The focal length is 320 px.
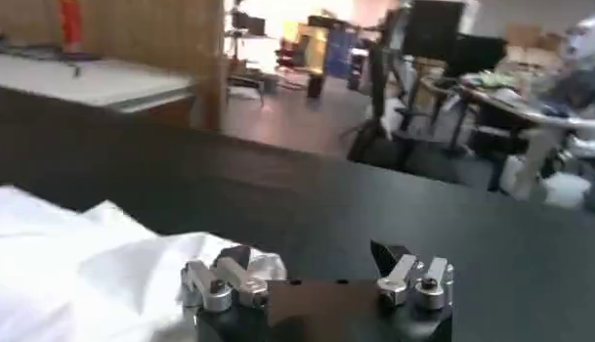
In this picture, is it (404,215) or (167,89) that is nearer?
(404,215)

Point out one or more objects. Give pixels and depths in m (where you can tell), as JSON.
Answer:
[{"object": "black table", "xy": [393, 208], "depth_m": 0.418}, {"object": "crumpled white T-shirt", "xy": [75, 266]}]

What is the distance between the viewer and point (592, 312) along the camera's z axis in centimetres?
28.6

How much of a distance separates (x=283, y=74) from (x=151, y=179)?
545.4 centimetres

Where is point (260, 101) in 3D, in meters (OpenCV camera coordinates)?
(-0.526, -0.989, 4.540)

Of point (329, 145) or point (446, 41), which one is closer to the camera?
point (446, 41)

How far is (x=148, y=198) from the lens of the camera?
36.4 centimetres

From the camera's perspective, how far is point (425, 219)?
1.318 ft

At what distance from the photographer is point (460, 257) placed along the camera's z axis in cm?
33.6

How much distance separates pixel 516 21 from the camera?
15.927 feet

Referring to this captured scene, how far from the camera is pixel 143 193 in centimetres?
37.5

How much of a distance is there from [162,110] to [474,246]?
0.96 metres

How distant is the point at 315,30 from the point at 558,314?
5.79 metres

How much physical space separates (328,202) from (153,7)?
1309 mm

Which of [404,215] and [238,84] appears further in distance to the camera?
[238,84]

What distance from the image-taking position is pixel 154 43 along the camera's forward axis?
1346 millimetres

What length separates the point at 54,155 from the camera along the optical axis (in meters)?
0.43

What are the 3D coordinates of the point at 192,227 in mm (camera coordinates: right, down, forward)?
(-107, 57, 326)
